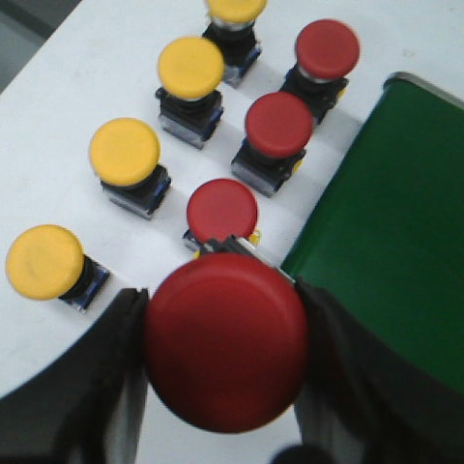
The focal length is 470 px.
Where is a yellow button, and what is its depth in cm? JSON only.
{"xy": [45, 258], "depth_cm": 24.0}
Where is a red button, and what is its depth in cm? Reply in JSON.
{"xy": [225, 342], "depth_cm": 10.5}
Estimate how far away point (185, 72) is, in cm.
26.7
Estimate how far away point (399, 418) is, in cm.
6.5
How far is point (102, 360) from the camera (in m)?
0.083
